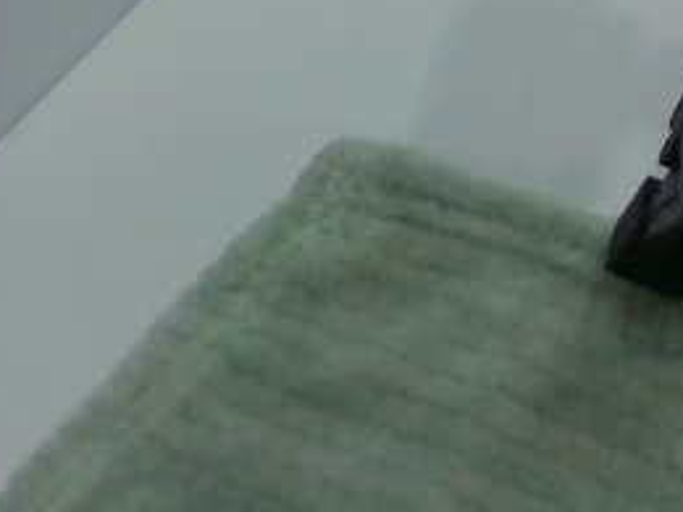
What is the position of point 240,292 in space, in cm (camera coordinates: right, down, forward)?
(-2.5, 0.9, 39.5)

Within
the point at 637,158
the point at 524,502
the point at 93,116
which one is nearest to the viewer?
the point at 524,502

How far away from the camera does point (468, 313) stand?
0.38 meters

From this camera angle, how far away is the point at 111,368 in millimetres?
392

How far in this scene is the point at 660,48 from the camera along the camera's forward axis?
0.43 metres

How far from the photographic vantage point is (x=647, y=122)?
409 mm

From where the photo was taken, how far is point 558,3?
0.45 metres

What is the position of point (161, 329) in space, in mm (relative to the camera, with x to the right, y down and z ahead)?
(-45, 18, 395)

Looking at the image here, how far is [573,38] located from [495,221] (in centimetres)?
7.5

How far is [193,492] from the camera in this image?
1.181 feet

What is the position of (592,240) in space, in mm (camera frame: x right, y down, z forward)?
(58, -4, 378)

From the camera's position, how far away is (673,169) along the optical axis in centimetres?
32.7

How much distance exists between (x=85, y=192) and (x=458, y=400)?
14.2 centimetres

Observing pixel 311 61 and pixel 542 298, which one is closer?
pixel 542 298

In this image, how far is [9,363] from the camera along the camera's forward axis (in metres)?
0.41

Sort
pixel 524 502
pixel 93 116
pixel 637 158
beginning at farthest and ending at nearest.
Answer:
pixel 93 116 > pixel 637 158 > pixel 524 502

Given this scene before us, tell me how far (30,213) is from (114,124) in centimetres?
3.8

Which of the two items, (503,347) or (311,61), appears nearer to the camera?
(503,347)

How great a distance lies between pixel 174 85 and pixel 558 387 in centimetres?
17.1

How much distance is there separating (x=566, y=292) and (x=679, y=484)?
5.8 centimetres

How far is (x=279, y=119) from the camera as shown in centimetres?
44.7

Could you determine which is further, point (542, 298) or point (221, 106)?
point (221, 106)

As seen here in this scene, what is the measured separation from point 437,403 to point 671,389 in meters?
0.05
